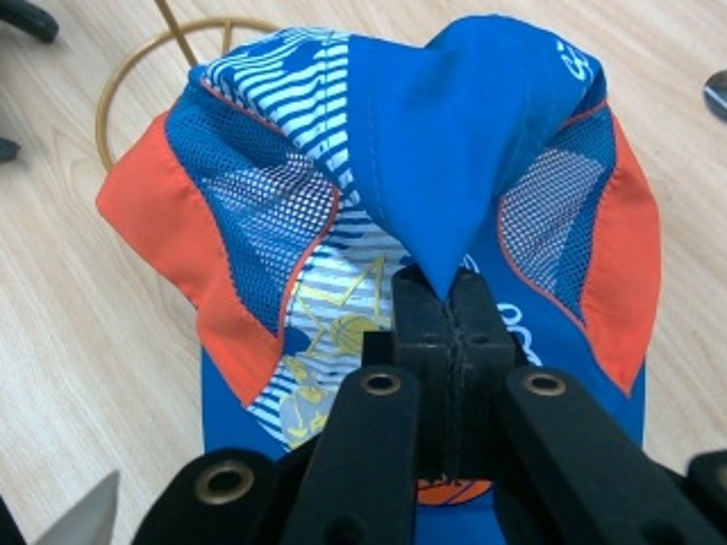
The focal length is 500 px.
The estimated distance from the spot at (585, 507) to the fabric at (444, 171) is eight centimetres.
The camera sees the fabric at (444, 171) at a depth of eleven centimetres.
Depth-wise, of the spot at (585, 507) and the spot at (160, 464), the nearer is the spot at (585, 507).
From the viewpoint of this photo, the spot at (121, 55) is thirty-five centimetres away.
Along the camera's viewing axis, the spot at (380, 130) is eleven centimetres out.
